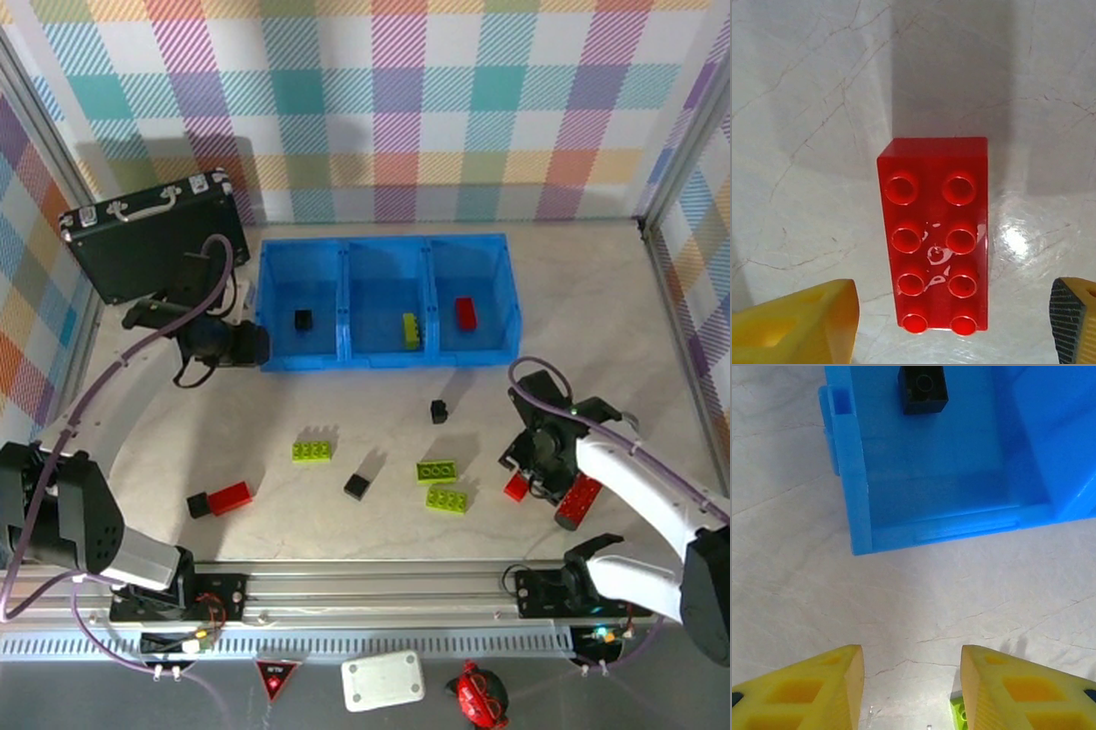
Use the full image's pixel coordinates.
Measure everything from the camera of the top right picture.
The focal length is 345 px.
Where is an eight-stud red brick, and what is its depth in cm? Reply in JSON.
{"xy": [936, 237], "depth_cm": 10.2}
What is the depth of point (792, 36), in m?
0.10
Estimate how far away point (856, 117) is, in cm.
11.3
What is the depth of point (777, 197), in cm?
12.7
